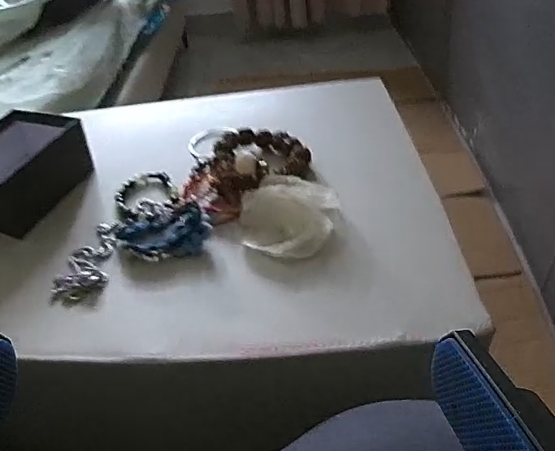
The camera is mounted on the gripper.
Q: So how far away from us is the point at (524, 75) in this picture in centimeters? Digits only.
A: 84.6
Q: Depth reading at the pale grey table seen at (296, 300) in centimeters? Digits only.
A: 32.8
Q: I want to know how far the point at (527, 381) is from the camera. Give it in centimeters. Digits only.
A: 71.6
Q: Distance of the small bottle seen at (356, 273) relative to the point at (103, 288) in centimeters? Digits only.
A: Not in frame.
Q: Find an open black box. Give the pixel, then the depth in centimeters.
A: (16, 172), 37.4 centimetres
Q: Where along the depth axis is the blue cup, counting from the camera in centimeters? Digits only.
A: Not in view.
